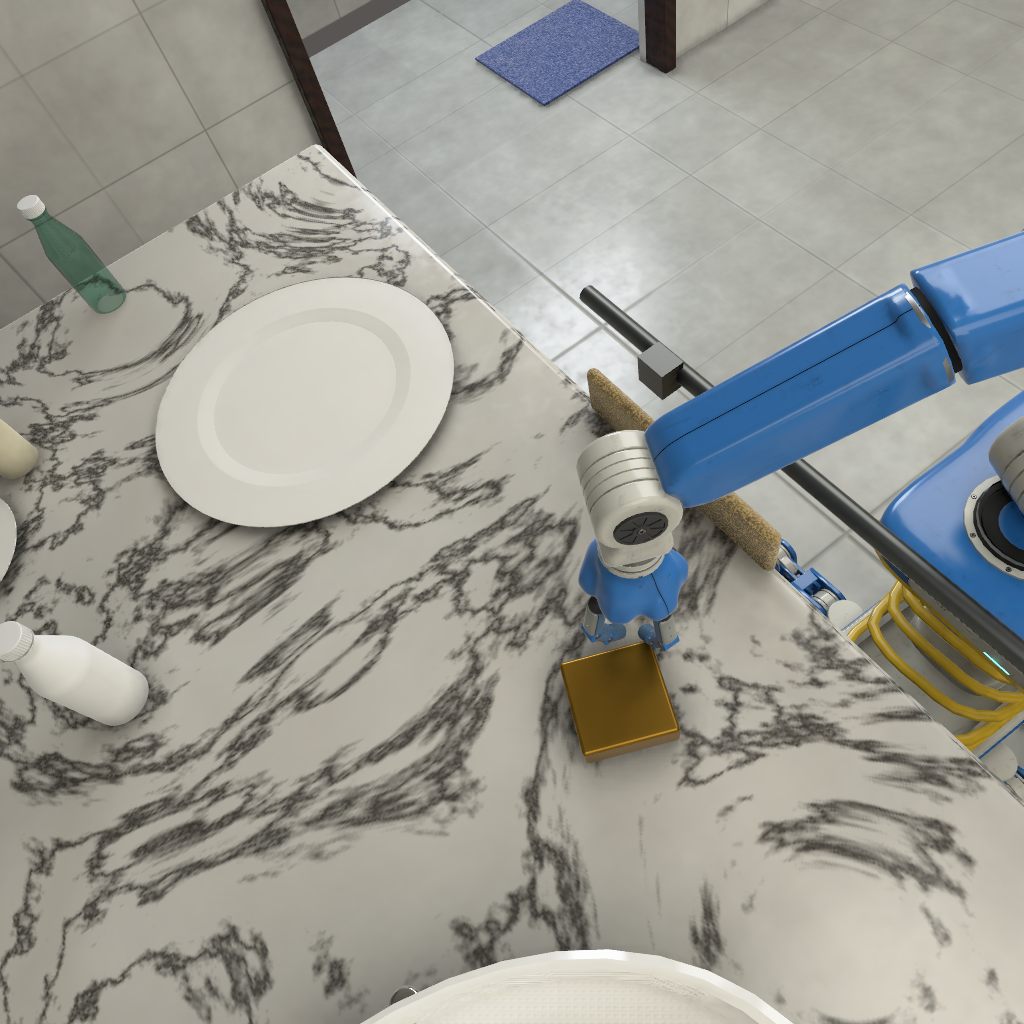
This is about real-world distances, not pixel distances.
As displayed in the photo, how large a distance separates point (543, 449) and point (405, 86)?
2625 mm

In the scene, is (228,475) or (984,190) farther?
(984,190)

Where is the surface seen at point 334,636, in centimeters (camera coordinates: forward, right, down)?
(94.6, -21.0, 14.7)

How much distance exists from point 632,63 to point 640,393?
1.505 m

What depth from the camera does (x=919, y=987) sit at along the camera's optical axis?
68.4 cm

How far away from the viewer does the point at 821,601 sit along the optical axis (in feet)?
5.057

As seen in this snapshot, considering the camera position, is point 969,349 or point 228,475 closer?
point 969,349

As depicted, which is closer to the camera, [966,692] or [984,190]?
[966,692]

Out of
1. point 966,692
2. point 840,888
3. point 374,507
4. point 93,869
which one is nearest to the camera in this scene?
point 840,888

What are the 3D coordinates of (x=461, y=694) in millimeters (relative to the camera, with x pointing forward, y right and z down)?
(884, -56, 201)

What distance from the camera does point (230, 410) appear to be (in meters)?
1.149

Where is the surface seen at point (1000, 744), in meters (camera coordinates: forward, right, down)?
(1.356, 0.827, 0.394)

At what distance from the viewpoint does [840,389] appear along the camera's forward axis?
528 millimetres

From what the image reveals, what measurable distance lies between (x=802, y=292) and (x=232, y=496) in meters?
1.779

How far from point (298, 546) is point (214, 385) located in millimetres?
323

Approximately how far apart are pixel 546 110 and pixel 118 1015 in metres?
2.879

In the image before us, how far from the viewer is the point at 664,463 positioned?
0.590 metres

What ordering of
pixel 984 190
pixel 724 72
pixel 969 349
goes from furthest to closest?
pixel 724 72, pixel 984 190, pixel 969 349

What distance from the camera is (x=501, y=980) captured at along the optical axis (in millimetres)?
636

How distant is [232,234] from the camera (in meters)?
1.357

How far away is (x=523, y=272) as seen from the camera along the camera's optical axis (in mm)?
2478

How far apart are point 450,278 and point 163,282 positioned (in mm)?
497

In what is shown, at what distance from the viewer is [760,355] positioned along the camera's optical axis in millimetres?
2165
